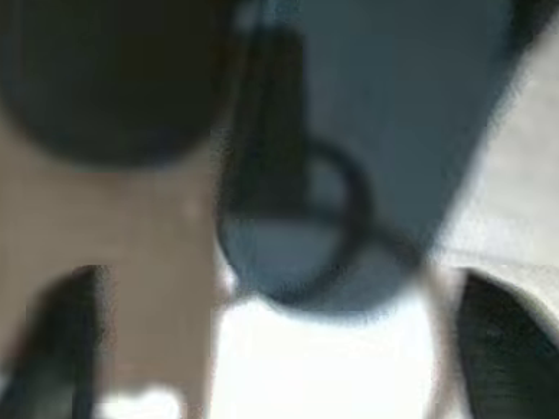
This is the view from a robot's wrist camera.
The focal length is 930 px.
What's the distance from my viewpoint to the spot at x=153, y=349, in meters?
0.327
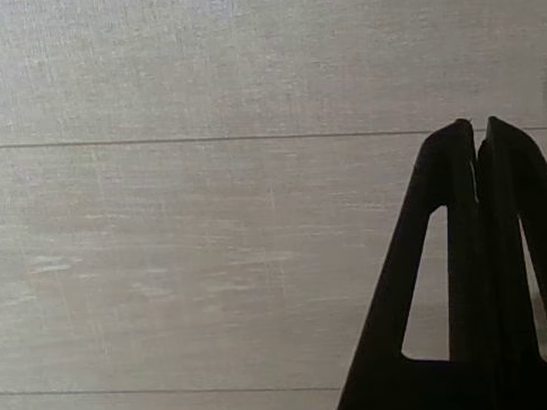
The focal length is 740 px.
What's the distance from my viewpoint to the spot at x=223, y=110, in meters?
0.462
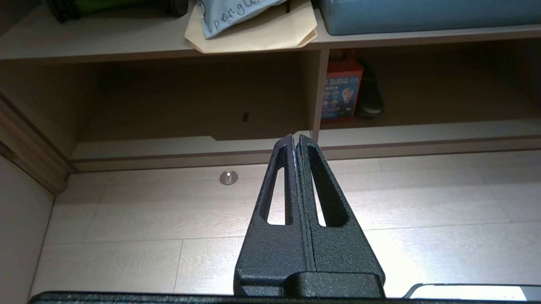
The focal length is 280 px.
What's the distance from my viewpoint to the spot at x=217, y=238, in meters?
0.777
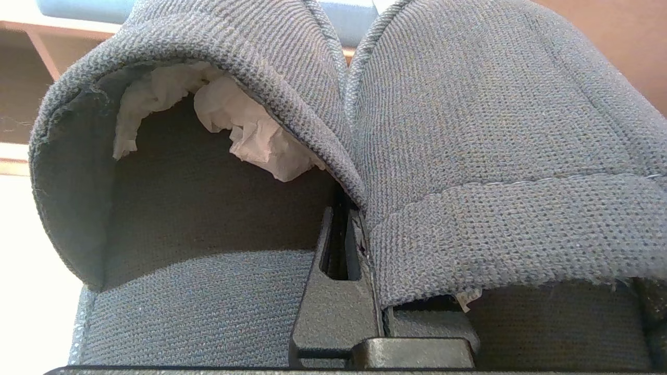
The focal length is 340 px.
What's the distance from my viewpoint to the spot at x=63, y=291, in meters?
0.712
